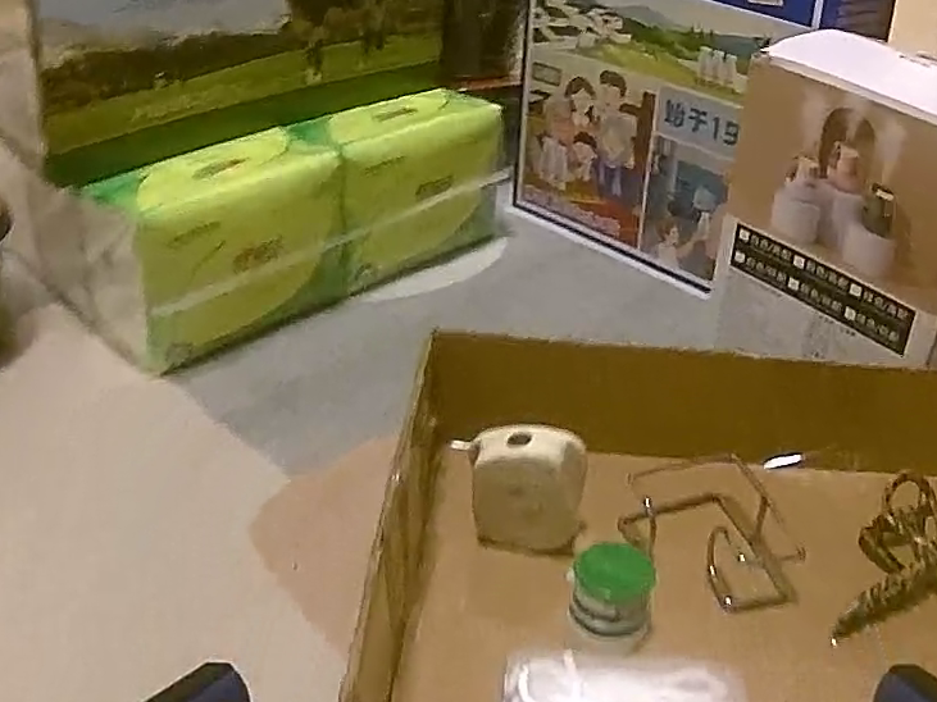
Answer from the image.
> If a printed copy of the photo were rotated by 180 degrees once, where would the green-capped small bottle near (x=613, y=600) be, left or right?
Left
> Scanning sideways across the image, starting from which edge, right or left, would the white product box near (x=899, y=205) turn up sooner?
Right
